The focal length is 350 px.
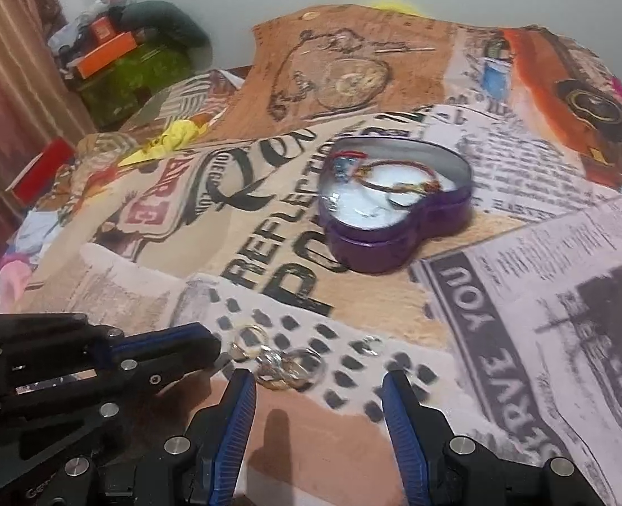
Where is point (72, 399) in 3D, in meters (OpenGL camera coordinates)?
(-0.083, -0.047, -0.091)

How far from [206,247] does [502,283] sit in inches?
7.64

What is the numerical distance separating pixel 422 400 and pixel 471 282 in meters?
0.07

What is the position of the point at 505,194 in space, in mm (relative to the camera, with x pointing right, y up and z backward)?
(138, 46, -220)

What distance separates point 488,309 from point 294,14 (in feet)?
2.26

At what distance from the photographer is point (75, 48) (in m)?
1.20

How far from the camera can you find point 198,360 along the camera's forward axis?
5.87 inches

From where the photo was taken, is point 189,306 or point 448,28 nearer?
point 189,306

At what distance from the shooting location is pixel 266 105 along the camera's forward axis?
566 mm

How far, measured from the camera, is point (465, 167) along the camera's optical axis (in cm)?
19.9

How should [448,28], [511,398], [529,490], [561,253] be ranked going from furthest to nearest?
[448,28] > [561,253] > [511,398] > [529,490]

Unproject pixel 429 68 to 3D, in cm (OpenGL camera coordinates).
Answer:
(17.8, 28.8, -46.0)

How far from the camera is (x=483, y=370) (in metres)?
0.14

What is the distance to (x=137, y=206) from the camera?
0.966 ft

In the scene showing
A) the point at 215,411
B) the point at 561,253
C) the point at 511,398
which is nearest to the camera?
the point at 215,411

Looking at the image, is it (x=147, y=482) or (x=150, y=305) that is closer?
(x=147, y=482)

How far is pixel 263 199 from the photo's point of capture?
256 millimetres

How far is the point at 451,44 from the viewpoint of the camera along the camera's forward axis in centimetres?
57.8

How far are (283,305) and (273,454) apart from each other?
83 mm

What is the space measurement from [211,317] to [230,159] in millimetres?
188

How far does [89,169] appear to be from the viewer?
0.80 meters

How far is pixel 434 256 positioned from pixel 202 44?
1.78m

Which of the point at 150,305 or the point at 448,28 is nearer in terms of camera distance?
the point at 150,305
